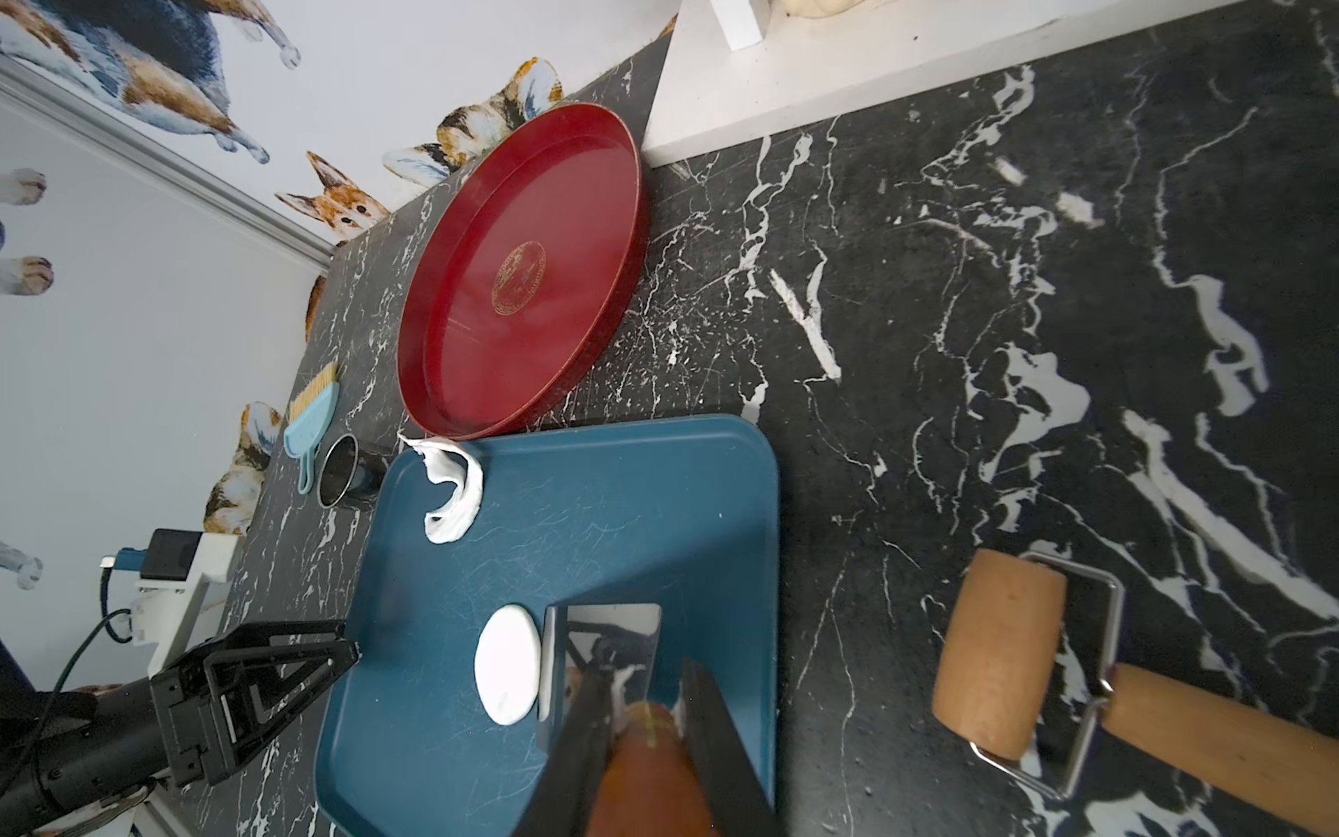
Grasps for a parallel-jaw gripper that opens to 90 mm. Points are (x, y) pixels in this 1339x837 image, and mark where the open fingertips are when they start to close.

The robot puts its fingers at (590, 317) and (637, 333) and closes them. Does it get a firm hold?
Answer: Yes

